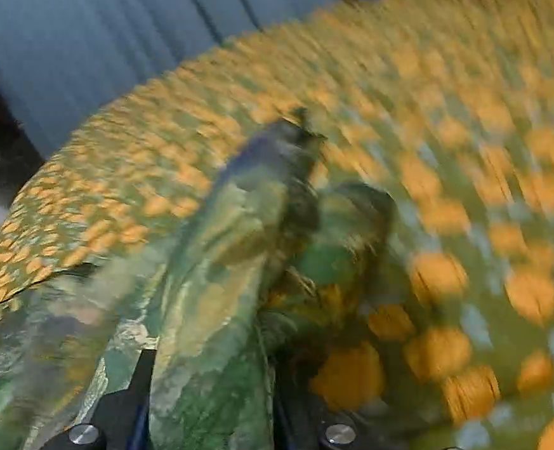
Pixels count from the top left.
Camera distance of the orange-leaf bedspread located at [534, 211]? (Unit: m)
Looking through the camera, the orange-leaf bedspread located at [534, 211] is about 0.27 m away.
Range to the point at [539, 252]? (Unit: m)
From the lens, the point at [539, 252] is about 0.23 m away.
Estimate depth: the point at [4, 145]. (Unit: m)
The camera is separated from the point at [4, 145] by 1.95 m.
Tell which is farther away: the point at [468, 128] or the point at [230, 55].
Ranking the point at [468, 128] and the point at [230, 55] by depth, the farther comes out as the point at [230, 55].
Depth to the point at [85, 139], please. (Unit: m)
In this image, the depth of the point at [85, 139] is roughly 1.19 m.
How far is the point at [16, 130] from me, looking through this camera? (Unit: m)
Looking through the camera, the point at [16, 130] is about 2.03 m away.
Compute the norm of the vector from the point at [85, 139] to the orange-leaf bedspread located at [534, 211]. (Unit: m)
In the real scene, the point at [85, 139] and the orange-leaf bedspread located at [534, 211] are separated by 1.28 m, point to point.
